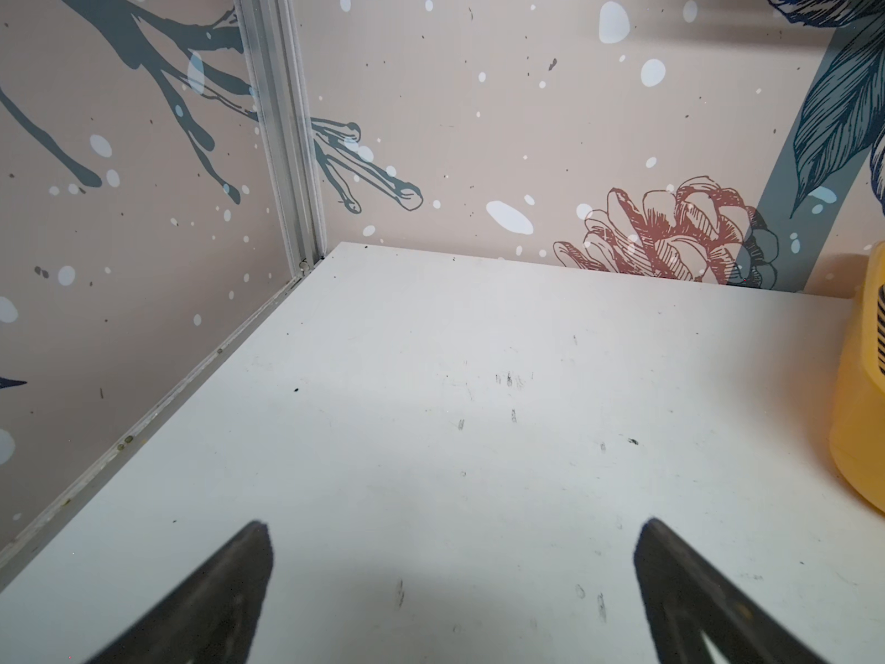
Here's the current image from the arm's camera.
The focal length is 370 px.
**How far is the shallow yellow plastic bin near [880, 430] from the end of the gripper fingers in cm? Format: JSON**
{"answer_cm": 26.3}

